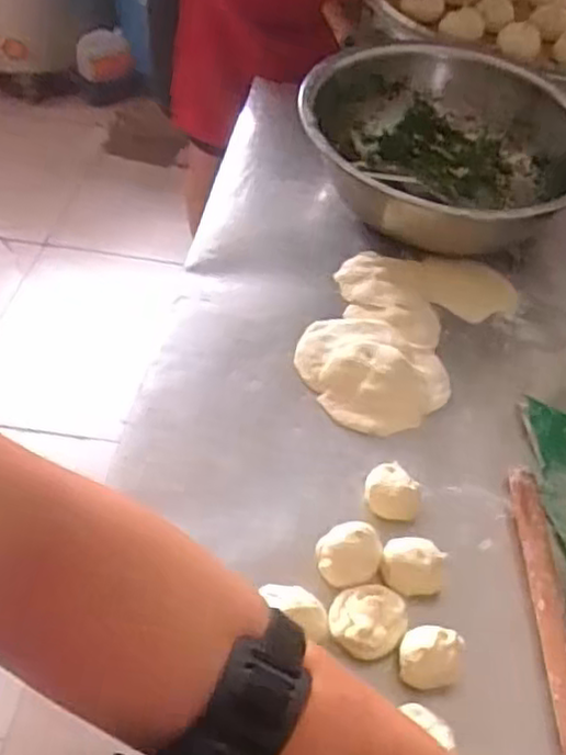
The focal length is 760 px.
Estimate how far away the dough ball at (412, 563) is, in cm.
64.0
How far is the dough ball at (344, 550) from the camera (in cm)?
63.6
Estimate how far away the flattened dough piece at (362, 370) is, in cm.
79.2
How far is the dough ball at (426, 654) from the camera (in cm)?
58.9
